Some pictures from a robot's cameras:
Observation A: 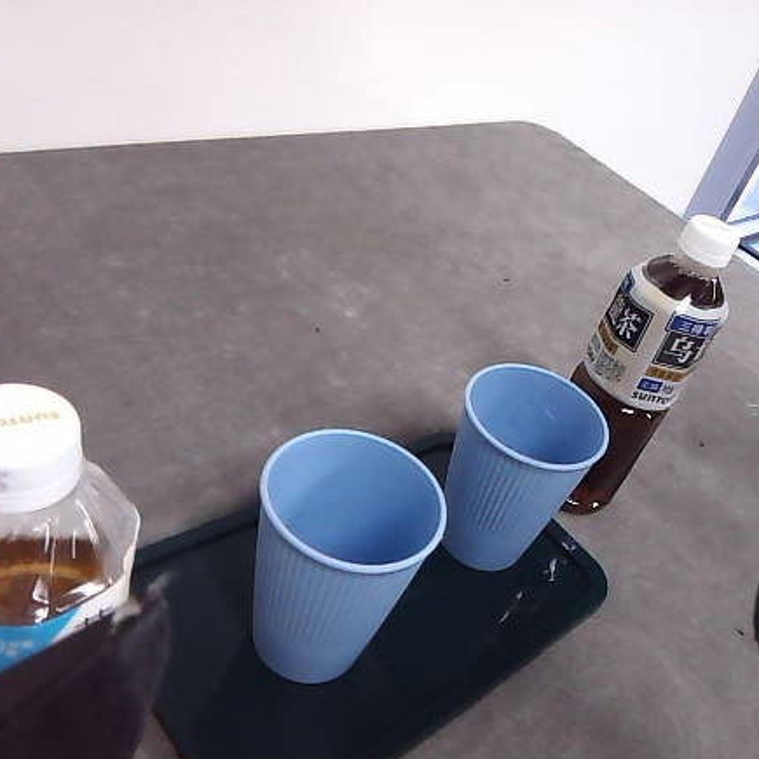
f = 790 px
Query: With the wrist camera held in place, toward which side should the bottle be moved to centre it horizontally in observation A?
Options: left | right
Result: left
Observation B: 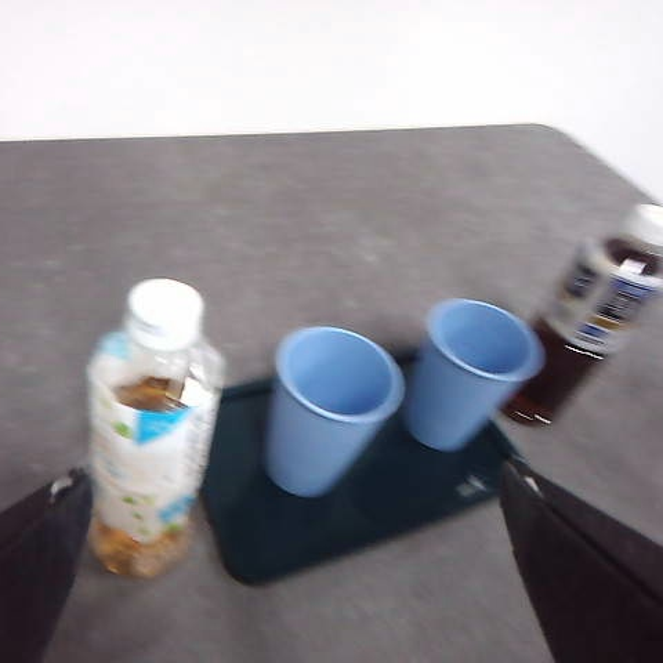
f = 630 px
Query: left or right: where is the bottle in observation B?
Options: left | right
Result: right
